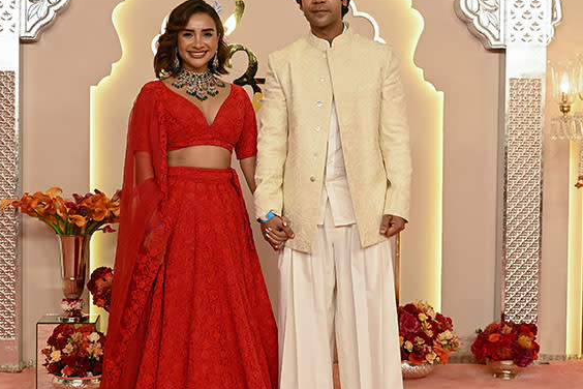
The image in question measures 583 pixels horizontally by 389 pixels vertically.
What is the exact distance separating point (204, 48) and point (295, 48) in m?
0.34

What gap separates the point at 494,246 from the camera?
444cm

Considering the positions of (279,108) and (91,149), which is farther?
(91,149)

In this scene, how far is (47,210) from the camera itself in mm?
3846

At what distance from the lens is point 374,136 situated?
2.84 metres

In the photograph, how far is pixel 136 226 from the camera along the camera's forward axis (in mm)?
2754

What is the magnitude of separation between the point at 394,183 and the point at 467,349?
196cm

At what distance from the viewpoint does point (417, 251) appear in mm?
4426

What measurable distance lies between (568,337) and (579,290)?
0.29m

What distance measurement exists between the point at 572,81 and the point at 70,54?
109 inches

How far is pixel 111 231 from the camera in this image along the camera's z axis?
3.98 m

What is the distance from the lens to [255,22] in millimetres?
4357

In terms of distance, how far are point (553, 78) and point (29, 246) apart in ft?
10.1

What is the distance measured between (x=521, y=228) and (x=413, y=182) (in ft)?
2.18

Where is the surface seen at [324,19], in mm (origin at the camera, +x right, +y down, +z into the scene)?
(120, -641, 2804)

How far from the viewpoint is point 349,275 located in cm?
284

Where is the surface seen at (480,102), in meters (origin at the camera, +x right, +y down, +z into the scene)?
(1.10, -0.53, 4.43)

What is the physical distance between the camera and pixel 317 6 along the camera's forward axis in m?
2.79

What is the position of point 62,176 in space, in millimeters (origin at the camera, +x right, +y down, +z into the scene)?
(-1286, -101, 4302)

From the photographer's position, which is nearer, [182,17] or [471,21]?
[182,17]

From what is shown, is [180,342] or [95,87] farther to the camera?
[95,87]
